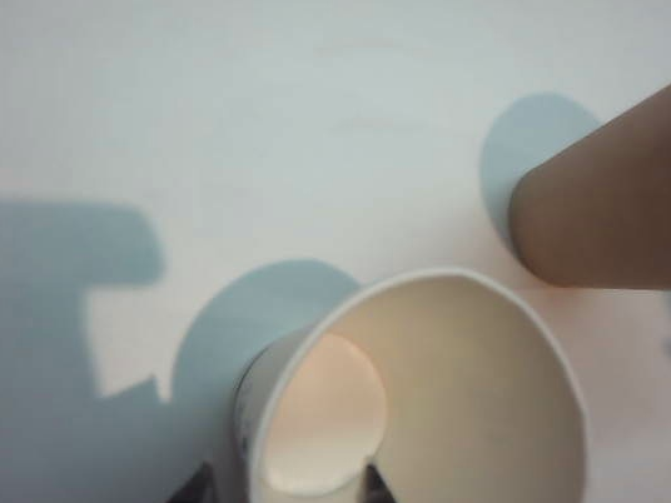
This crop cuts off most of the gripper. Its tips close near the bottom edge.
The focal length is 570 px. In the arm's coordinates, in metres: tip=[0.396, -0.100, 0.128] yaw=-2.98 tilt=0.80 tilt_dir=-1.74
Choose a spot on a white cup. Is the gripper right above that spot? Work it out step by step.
White cup: at (431, 379)
Where the gripper would land: (219, 442)
Gap right in the picture: about 0.056 m
Gap up in the picture: about 0.020 m
Picture right, in the arm's axes = (cos(yaw), sin(yaw)) = (cos(-2.98), sin(-2.98)) = (-0.987, -0.161)
Picture up, in the arm's axes = (-sin(yaw), cos(yaw)) = (0.161, -0.987)
Move = gap right * picture right + gap up * picture up = 0.056 * (-0.987, -0.161) + 0.020 * (0.161, -0.987) = (-0.052, -0.029) m
Goal = tip + move = (0.396, -0.100) + (-0.052, -0.029) = (0.344, -0.129) m
Length of the move = sqrt((-0.052)^2 + (-0.029)^2) = 0.060 m
Lined up (within 0.02 m)? 0.060 >= 0.02, so no
